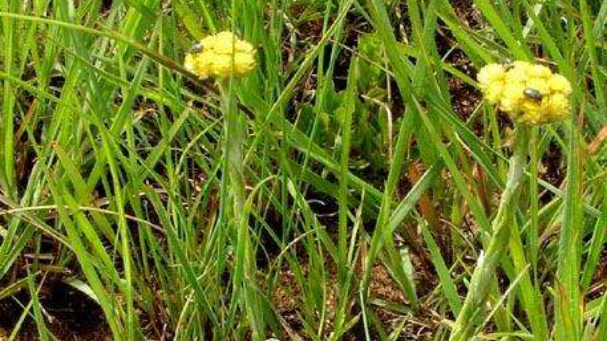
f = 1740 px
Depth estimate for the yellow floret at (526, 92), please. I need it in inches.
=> 20.7 inches
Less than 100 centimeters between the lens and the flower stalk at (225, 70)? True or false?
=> true
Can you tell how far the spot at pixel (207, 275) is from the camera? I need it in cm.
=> 64.5 centimeters
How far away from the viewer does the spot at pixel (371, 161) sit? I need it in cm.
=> 70.7 centimeters
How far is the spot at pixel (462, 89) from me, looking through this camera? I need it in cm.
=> 75.2 centimeters
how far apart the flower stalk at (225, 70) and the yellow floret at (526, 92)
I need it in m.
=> 0.097 meters
